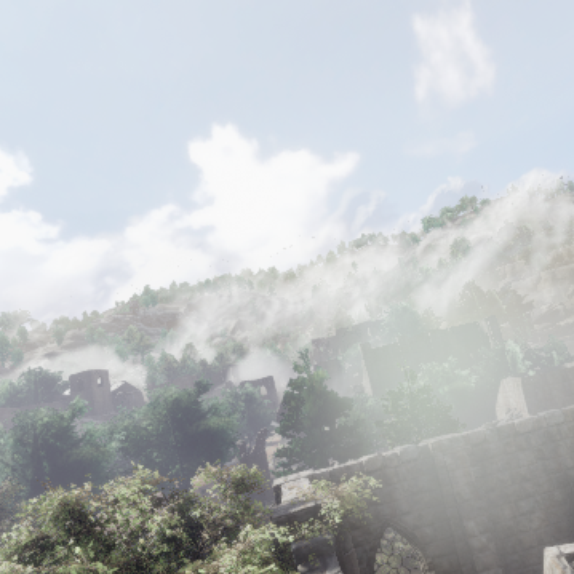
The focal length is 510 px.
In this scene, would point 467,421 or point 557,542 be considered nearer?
point 557,542

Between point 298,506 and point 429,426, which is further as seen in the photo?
point 429,426

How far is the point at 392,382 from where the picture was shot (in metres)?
65.0

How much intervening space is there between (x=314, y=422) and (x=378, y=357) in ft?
120

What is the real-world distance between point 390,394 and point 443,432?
3.12 meters

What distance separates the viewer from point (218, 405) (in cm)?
4738

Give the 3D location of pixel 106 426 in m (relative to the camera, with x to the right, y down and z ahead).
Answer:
(-13.61, 10.92, 41.74)

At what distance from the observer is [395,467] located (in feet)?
51.2

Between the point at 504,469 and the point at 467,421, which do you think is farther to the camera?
the point at 467,421

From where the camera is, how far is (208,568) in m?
7.88

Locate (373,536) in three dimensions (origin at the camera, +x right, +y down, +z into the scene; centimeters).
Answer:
(266, 755, 1513)

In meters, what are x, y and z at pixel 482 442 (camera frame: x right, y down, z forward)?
(6.33, 5.06, 15.76)

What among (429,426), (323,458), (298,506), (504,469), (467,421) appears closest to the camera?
(298,506)

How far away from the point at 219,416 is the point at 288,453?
16.0 meters

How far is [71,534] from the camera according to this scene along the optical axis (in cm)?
894

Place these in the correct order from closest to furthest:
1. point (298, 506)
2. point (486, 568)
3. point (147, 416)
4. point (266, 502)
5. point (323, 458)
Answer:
point (298, 506) → point (486, 568) → point (323, 458) → point (147, 416) → point (266, 502)

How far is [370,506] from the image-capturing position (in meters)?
15.3

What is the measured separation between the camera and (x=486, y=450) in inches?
620

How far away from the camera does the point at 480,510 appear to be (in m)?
14.8

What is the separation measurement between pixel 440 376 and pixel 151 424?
101 feet

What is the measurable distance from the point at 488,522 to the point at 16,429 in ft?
118

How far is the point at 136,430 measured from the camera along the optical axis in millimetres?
45878

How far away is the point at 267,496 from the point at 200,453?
1059 centimetres
